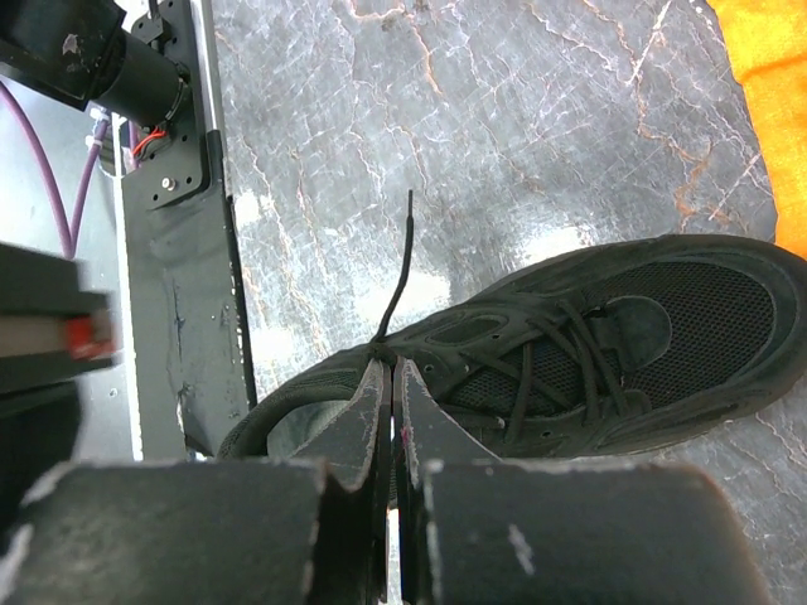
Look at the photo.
In the photo, does the shoe sit to the right or to the left of the fingertips?
(A) left
(B) right
Answer: B
To reach the shoe, which way would the black cylindrical housing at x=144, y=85 need to slide across the image, right or left?
(A) left
(B) right
Answer: B
Looking at this image, if the gripper moves 2.2 inches forward, will the fingertips stop short of the shoe?
(A) No
(B) Yes
Answer: A
Camera-relative depth: does the shoe move closer or farther to get to the black cylindrical housing?
(A) farther
(B) closer
Answer: A
